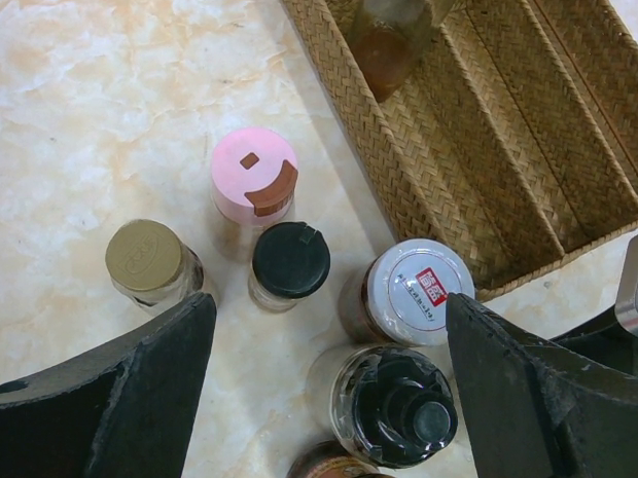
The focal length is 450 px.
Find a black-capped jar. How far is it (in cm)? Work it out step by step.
Pixel: (292, 253)
Edges: (252, 266), (329, 266)
Span in pixels = 329 - 252 = 77 px
Real span ≈ 4.0 cm
Distance from the camera = focal length * real span / span in pixels = 450 * 4.0 / 77 = 23.4 cm
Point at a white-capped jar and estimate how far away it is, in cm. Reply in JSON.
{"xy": [395, 294], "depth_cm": 24.5}
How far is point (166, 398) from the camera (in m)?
0.106
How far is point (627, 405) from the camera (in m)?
0.060
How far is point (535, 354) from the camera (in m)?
0.092
